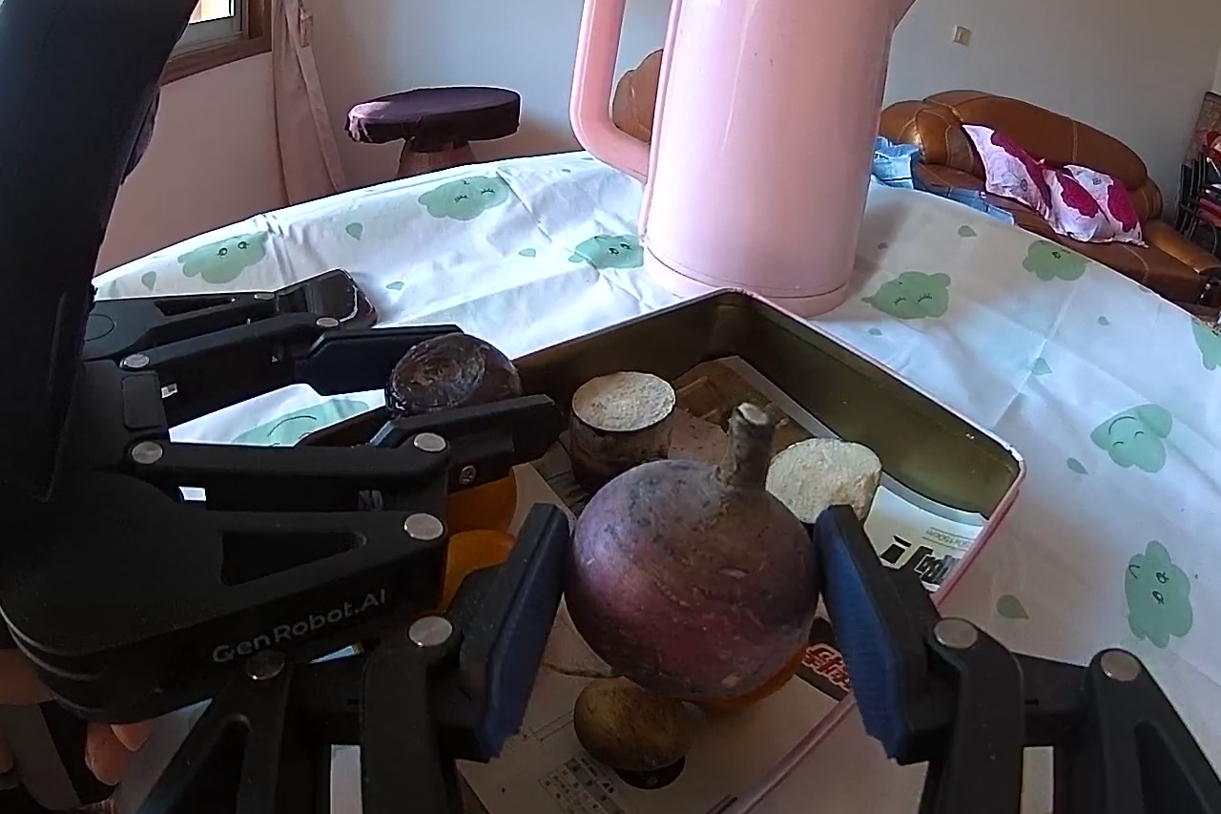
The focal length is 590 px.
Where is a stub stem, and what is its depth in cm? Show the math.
Pixel: (750, 448)
Edge pixels: (743, 488), (755, 404)
Apparent span = √((755 − 743)² + (488 − 404)²) = 85 px
True span ≈ 1.5 cm
Depth = focal length × true span ÷ apparent span = 590 × 1.5 ÷ 85 = 10.4 cm
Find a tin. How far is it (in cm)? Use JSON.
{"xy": [920, 397], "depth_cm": 20.7}
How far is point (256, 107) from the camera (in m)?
1.431
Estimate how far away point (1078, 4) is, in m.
2.212
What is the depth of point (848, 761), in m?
0.132
